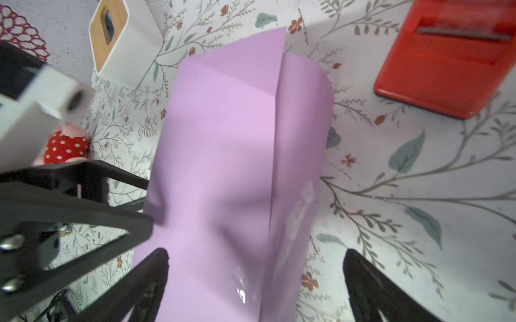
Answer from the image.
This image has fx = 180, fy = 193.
Which way should the red tape dispenser near x=450, y=61 slide to get farther from the centre of the photo, right or left?
A) left B) right
B) right
From the camera's view, which side of the red tape dispenser near x=450, y=61, right or left, is nearer to the gripper?
A) left B) right
A) left
